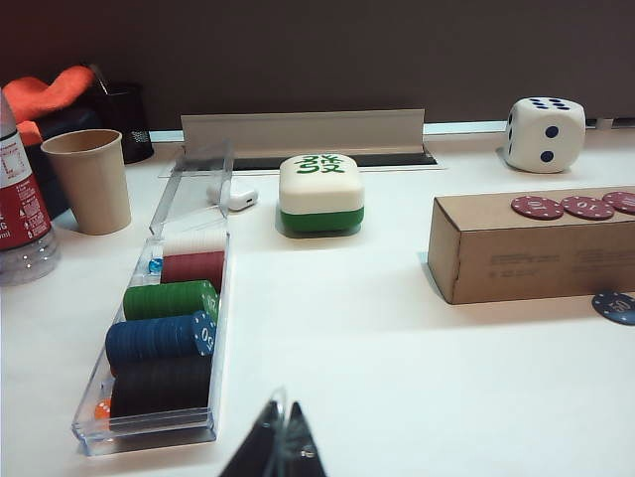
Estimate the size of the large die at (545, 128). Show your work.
Physical size ~ 10.0 cm
Endpoints: (542, 172), (548, 97)
Apparent size = sqrt((548 - 542)**2 + (172 - 97)**2) = 75 px
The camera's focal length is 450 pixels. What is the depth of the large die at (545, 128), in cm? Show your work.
Depth = focal length * physical size / apparent size = 450 * 10.0 / 75 = 60.0 cm
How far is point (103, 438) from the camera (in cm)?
25.2
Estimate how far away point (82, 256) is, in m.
0.445
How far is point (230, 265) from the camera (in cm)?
42.7
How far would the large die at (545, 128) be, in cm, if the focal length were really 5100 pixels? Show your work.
Depth = focal length * physical size / apparent size = 5100 * 10.0 / 75 = 680.0 cm
